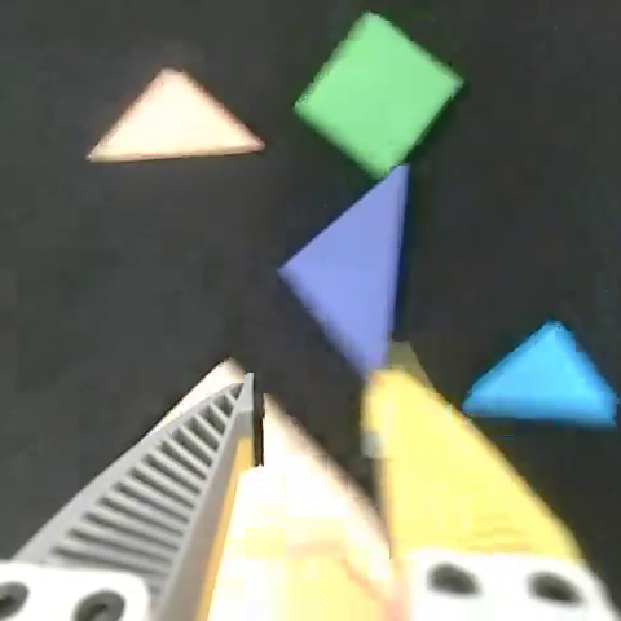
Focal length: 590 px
What's the distance between the purple triangle near (x=352, y=272) and the tan triangle near (x=171, y=123)?
71 millimetres.
